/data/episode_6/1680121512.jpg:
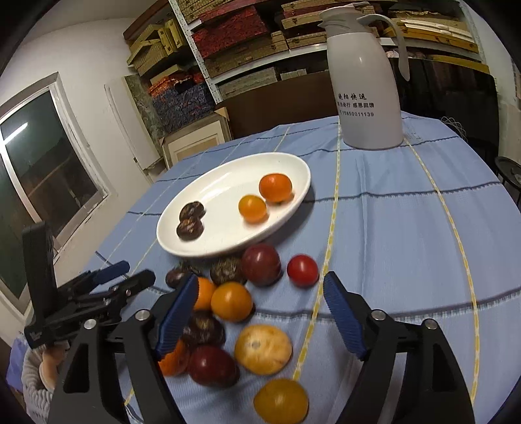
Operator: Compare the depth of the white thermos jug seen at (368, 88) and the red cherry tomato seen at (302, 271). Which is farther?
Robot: white thermos jug
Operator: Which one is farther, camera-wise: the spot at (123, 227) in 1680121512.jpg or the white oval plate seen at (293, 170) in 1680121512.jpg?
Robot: spot at (123, 227) in 1680121512.jpg
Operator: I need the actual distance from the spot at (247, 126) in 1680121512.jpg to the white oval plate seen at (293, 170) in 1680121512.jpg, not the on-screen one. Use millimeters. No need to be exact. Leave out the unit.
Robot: 1003
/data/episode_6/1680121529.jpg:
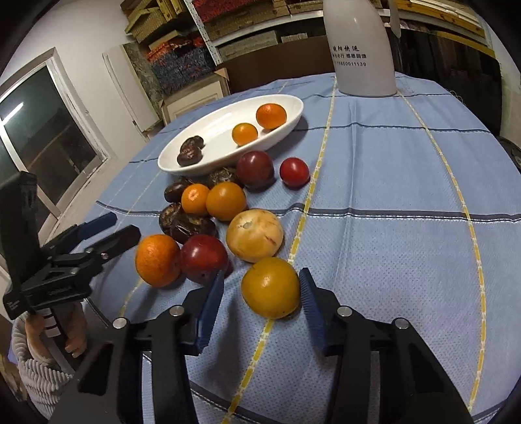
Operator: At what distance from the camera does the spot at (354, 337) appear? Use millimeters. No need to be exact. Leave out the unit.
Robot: 59
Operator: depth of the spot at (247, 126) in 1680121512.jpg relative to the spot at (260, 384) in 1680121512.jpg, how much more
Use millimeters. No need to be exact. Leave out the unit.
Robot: 1042
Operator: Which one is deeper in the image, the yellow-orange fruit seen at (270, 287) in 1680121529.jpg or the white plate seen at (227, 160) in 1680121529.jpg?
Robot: white plate
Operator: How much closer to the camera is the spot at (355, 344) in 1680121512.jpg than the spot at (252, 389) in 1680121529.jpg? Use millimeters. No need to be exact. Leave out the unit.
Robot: 28
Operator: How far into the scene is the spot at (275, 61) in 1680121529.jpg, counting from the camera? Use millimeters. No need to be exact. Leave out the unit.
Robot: 892
